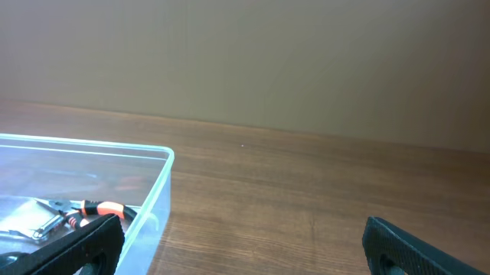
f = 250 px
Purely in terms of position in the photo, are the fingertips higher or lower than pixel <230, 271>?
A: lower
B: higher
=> B
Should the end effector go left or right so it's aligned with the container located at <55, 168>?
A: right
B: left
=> B
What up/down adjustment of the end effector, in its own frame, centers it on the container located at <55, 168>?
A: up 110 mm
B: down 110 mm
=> B
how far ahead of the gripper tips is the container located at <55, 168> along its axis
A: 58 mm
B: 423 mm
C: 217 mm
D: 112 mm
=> C
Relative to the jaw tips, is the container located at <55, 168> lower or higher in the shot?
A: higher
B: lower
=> A
